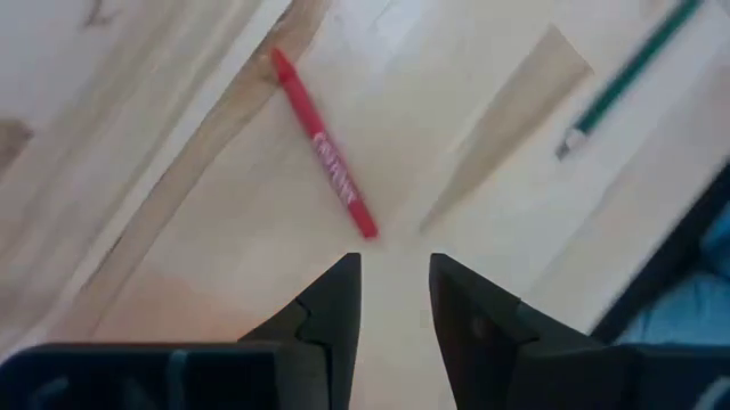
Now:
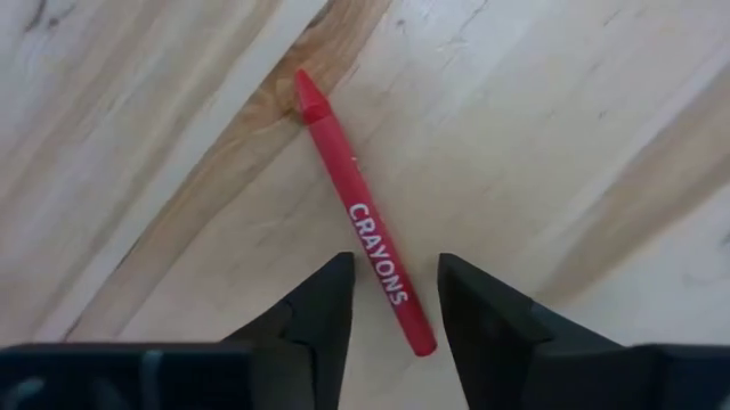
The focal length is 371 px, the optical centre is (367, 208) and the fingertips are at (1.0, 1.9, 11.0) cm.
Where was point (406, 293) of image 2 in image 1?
[354, 194]
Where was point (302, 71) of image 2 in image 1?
[277, 48]
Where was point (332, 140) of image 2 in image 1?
[299, 93]
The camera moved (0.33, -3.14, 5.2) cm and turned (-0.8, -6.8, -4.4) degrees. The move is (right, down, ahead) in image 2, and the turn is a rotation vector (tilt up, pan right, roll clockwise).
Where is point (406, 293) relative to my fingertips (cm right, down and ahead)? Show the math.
Match in image 1: (354, 194)
Lens distortion: small
Without the rotation = (354, 194) rotated by (0.8, 6.8, 4.4) degrees = (399, 189)
Parallax in y = 189 - 293 = -104 px
Pixels from centre = 189 - 208 = -19 px
Depth = (focal length × move down - pixels from centre × move ahead) / parallax = (371 × (-3.14) - (-19) × 5.2) / (-104) = (-1164.94 - (-98.8)) / (-104) = -1066.14 / (-104) = 10.3 cm
Right of the camera = (x - centre x) × depth / focal length = (406 - 367) × 10.3 / 371 = 1.1 cm
Down from the camera = (y - centre y) × depth / focal length = (293 - 208) × 10.3 / 371 = 2.4 cm
From the fingertips = (right, down, depth) - fingertips = (1.1, 2.4, 10.3) - (1.0, 1.9, 11.0) = (0.1, 0.5, -0.7) cm
Is that point where the fingertips would close? yes
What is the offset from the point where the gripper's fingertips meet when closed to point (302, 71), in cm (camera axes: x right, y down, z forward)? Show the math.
Match in image 1: (277, 48)
Lens distortion: small
Without the rotation = (277, 48) rotated by (0.8, 6.8, 4.4) degrees = (335, 40)
Parallax in x = 335 - 302 = 33 px
Pixels from centre = 335 - 367 = -32 px
Depth = (focal length × move right - pixels from centre × move ahead) / parallax = (371 × 0.33 - (-32) × 5.2) / 33 = (122.43 - (-166.4)) / 33 = 288.83 / 33 = 8.8 cm
Right of the camera = (x - centre x) × depth / focal length = (302 - 367) × 8.8 / 371 = -1.5 cm
Down from the camera = (y - centre y) × depth / focal length = (71 - 208) × 8.8 / 371 = -3.2 cm
From the fingertips = (right, down, depth) - fingertips = (-1.5, -3.2, 8.8) - (1.0, 1.9, 11.0) = (-2.5, -5.1, -2.2) cm
Is that point where the fingertips would close? no
